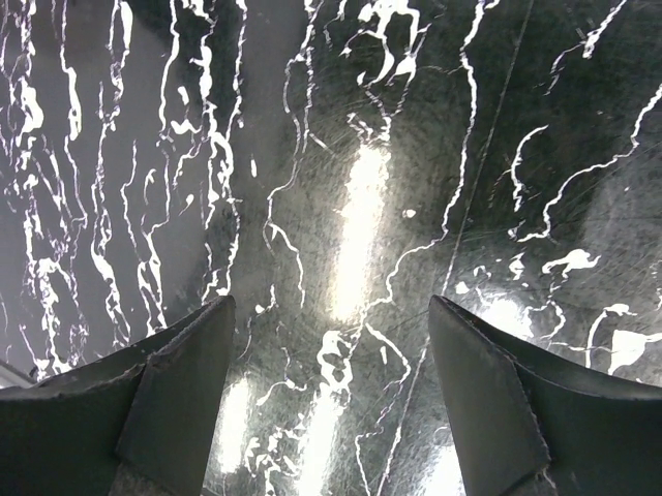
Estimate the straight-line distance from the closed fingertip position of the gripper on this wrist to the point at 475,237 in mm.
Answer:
98

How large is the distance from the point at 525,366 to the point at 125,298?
333mm

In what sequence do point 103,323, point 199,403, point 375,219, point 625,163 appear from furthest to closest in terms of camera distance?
point 103,323, point 375,219, point 625,163, point 199,403

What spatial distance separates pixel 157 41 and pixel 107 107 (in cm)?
6.8

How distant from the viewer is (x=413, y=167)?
21.2 centimetres

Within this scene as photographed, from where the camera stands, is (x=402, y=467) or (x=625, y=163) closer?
(x=625, y=163)

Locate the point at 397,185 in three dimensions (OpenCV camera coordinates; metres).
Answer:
(0.034, -0.036, 0.218)

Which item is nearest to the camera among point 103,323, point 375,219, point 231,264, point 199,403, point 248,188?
point 199,403

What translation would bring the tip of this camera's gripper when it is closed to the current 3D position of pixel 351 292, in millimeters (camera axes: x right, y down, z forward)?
(11, 5, 97)

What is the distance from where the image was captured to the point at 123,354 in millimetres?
91

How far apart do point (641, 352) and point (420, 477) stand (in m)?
0.15

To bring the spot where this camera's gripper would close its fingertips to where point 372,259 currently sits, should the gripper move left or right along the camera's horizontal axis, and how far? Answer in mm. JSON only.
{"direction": "right", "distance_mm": 24}

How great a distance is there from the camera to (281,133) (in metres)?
0.24

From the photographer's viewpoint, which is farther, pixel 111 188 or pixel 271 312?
pixel 111 188

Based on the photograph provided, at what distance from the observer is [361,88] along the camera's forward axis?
0.21 m

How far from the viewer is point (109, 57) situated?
28.0 centimetres

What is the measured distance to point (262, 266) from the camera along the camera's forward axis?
0.27m

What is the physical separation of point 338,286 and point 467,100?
0.410 feet

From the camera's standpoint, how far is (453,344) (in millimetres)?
120

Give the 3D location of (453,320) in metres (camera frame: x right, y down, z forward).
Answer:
(0.035, 0.020, 0.121)

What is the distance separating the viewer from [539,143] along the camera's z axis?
185 mm

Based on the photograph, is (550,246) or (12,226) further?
(12,226)

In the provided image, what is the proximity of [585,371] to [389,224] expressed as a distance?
151mm

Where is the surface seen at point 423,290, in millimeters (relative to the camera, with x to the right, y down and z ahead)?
(49, 21, 227)

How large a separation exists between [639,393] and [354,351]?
20.0cm

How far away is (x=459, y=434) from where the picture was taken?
0.379 feet

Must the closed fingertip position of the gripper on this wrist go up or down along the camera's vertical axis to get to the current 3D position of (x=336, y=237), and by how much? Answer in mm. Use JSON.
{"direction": "up", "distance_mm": 28}
